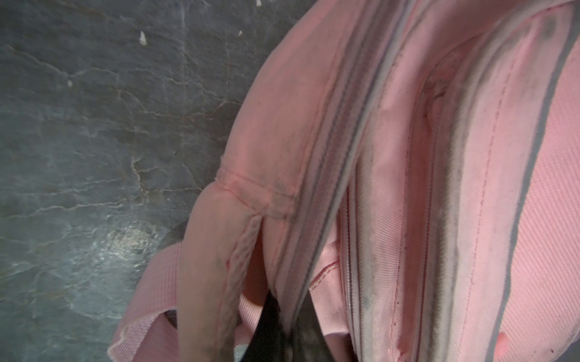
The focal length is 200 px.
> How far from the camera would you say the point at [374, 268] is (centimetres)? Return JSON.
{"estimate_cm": 10.4}
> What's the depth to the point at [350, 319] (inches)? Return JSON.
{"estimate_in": 4.5}
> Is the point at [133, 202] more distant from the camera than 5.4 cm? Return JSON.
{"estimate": true}
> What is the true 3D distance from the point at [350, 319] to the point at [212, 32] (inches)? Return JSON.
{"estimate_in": 6.1}
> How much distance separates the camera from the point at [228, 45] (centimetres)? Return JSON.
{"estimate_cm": 9.6}
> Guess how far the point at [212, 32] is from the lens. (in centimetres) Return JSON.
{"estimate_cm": 9.3}
